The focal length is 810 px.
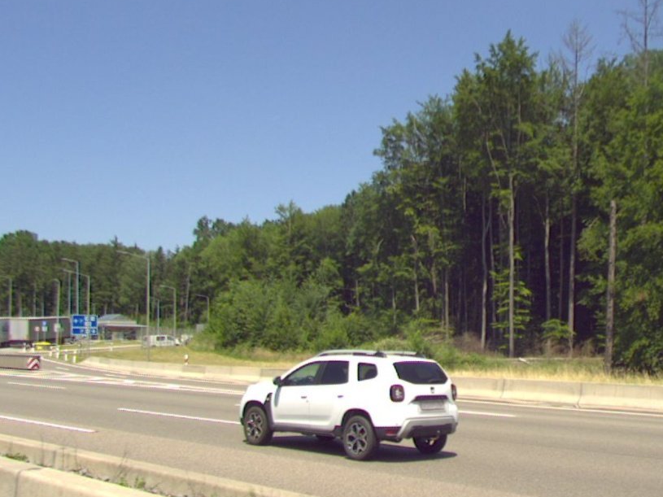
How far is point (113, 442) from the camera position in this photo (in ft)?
49.2

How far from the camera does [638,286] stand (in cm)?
4506

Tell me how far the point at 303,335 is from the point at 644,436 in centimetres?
5809

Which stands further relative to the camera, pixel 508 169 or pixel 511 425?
pixel 508 169

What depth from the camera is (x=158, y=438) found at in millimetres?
15291

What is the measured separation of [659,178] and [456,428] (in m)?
38.9

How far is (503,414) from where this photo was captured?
10527 mm

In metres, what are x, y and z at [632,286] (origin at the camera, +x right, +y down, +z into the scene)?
(17.44, 2.10, 45.19)

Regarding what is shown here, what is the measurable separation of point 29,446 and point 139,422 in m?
5.20

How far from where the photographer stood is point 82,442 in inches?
583

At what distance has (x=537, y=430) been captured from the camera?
35.1ft

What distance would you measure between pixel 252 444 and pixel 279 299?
6341 centimetres

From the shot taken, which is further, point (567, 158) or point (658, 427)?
point (567, 158)

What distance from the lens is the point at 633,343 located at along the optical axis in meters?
44.7

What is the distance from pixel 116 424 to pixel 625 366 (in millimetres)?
37462

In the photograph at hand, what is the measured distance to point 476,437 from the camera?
10661 millimetres

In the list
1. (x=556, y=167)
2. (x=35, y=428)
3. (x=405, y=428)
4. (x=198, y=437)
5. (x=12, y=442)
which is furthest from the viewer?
(x=556, y=167)

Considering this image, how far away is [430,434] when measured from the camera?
11298mm

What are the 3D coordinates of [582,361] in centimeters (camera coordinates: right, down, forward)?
(1881, 817, 5848)

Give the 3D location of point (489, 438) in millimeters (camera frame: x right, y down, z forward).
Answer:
(2116, 2471, 10577)

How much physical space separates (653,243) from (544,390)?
1495 inches

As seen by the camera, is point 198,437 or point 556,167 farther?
point 556,167

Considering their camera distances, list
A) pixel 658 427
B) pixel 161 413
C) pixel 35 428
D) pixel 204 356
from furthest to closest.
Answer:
pixel 204 356 → pixel 161 413 → pixel 658 427 → pixel 35 428
